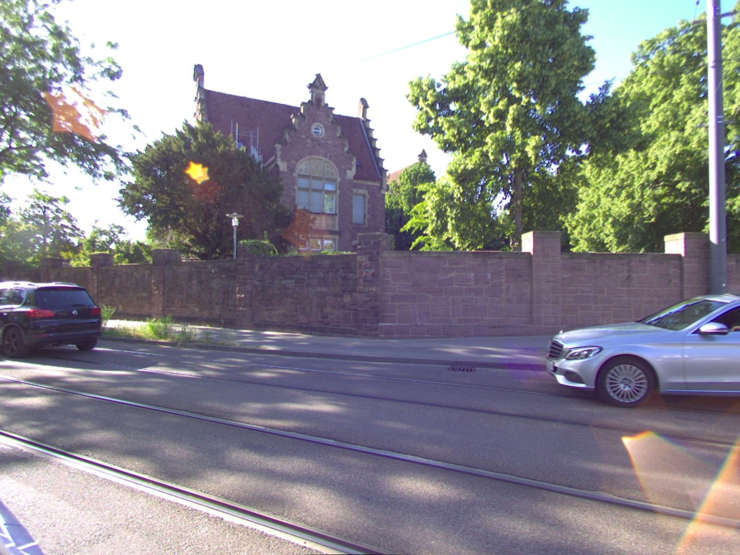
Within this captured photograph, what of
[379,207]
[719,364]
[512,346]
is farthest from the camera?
[379,207]

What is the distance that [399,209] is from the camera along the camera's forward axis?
72021 millimetres

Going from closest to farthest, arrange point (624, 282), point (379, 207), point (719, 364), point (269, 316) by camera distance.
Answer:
point (719, 364)
point (624, 282)
point (269, 316)
point (379, 207)

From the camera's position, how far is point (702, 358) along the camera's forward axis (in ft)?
19.1

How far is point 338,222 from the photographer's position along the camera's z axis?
1466 inches

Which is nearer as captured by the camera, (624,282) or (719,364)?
(719,364)

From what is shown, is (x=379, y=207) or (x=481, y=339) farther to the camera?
(x=379, y=207)

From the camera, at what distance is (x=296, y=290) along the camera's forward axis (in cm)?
1384

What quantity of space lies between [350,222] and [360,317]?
25.8m

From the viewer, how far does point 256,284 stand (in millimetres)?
14752

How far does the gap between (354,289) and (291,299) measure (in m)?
2.33

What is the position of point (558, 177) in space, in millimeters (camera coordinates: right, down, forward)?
(8503, -4384, 21038)

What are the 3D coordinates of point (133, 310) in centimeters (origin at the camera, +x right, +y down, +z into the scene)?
(-956, 131, 1841)

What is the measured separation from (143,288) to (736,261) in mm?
19577

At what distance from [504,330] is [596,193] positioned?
34983 mm

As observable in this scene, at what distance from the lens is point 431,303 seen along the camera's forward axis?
1227cm

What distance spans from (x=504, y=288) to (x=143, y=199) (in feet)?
62.3

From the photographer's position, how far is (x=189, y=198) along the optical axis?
2102 centimetres

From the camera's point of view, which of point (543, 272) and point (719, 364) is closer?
point (719, 364)

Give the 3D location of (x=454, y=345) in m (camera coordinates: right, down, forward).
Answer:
(1.99, 1.57, 10.99)

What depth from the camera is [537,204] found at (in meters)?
22.4

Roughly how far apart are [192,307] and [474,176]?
11.7 metres

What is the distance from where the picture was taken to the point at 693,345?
586 cm
